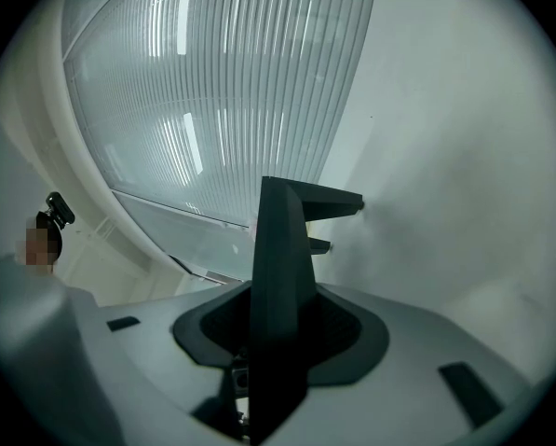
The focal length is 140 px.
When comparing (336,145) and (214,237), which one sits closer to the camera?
(336,145)

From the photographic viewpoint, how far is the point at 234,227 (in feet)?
2.415

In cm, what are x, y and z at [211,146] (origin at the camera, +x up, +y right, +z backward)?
(26.0, -22.8, -41.9)

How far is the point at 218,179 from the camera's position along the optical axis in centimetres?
52.5

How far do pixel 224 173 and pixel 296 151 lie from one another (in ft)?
0.918

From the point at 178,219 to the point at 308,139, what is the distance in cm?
88.4

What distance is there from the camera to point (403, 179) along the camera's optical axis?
8.7 cm

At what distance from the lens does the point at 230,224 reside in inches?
28.39

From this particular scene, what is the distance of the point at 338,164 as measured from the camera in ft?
0.870

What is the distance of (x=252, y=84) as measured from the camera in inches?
10.49

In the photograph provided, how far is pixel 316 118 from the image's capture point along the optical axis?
0.310 meters

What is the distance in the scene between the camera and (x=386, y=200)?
0.356ft

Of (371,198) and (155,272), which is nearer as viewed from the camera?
(371,198)

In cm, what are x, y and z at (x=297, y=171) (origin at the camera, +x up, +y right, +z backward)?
(16.9, 6.4, -44.2)

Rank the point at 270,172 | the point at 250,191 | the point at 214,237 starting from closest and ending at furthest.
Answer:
1. the point at 270,172
2. the point at 250,191
3. the point at 214,237

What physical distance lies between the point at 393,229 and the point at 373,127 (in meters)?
0.136

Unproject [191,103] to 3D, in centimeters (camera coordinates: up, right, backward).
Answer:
(36.3, -26.9, -30.9)

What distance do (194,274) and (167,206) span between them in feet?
6.152

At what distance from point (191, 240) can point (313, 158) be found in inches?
40.69

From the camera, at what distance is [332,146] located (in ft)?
1.060

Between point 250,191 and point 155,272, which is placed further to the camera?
point 155,272

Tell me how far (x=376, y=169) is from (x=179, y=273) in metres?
2.998

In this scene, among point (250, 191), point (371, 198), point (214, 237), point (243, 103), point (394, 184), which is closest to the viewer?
point (394, 184)
